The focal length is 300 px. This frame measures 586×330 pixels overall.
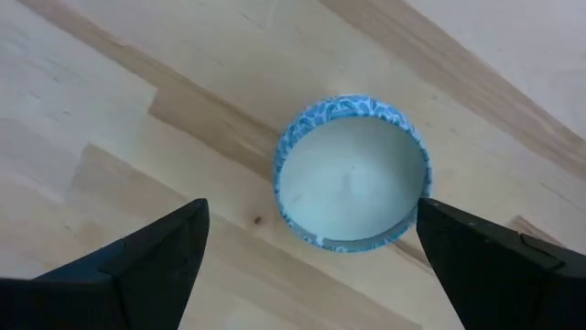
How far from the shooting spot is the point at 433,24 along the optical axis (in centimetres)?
12.4

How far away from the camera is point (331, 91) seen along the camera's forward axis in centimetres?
13.6

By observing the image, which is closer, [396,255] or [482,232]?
[482,232]

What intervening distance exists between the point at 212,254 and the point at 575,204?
188 mm

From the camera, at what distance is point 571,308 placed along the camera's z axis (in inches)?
2.16

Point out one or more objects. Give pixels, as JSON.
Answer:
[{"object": "low blue-rimmed tealight", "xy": [352, 174]}]

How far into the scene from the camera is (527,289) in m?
0.063

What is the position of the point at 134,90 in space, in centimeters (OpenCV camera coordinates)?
(-7.6, -3.6, 14.3)

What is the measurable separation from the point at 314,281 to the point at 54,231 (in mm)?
159

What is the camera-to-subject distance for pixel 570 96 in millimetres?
127

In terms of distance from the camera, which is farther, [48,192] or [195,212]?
[48,192]

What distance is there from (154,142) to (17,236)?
0.116 metres

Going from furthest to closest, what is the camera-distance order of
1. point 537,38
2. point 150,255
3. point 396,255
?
point 396,255 > point 537,38 > point 150,255

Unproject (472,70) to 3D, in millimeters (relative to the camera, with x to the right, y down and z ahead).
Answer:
(79, -42, 129)

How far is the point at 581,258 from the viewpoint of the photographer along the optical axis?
0.211 feet

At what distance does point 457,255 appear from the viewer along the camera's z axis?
8.5 centimetres

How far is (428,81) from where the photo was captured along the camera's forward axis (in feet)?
0.433
